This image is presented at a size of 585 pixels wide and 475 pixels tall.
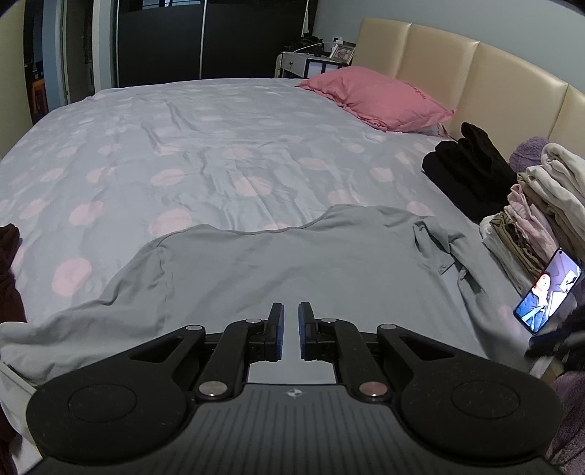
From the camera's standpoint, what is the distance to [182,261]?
1.179 feet

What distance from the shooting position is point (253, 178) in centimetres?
54.4

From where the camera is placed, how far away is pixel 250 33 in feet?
6.125

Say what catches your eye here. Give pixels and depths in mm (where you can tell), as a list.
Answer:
- dotted bedsheet (219, 146): 638 mm
- black garment (468, 168): 557 mm
- lit phone (548, 296)
- grey long-sleeved shirt (293, 263): 387 mm
- beige headboard (475, 73): 865 mm
- dark maroon garment (9, 263)

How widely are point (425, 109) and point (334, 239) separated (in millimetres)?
910

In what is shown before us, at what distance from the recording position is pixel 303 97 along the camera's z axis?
1.147 m

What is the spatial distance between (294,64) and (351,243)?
1877mm

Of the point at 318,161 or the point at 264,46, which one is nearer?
the point at 318,161

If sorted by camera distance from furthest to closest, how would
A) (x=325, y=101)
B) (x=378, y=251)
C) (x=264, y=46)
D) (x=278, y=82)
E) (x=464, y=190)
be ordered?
(x=264, y=46), (x=278, y=82), (x=325, y=101), (x=464, y=190), (x=378, y=251)

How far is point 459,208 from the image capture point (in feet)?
1.984

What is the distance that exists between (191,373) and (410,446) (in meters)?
0.064

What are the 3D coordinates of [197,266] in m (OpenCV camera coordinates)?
(-0.133, 0.031, 0.358)

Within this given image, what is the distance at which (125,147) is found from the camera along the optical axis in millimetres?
598

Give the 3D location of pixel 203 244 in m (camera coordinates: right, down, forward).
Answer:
(-0.133, 0.002, 0.389)

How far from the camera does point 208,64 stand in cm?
194.2

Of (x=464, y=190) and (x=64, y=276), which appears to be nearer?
(x=64, y=276)

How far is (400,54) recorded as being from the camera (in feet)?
4.031

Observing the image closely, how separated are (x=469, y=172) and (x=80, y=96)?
411.9cm
